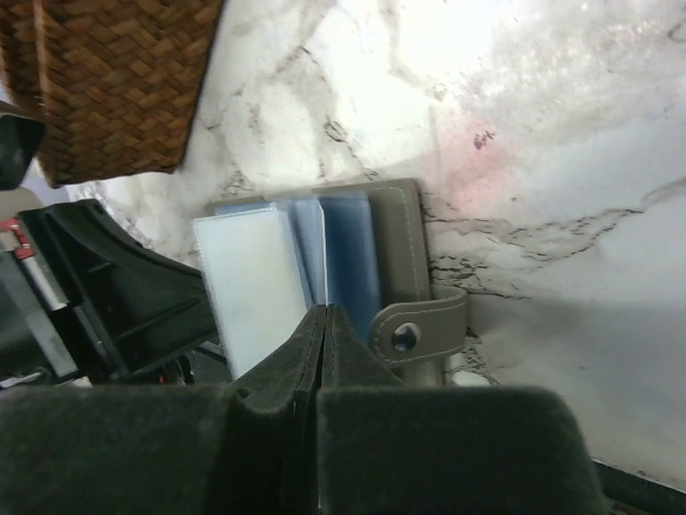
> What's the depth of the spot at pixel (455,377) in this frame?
around 168 millimeters
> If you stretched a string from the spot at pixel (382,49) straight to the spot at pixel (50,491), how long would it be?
around 154 millimeters
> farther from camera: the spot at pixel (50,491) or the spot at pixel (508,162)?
the spot at pixel (508,162)
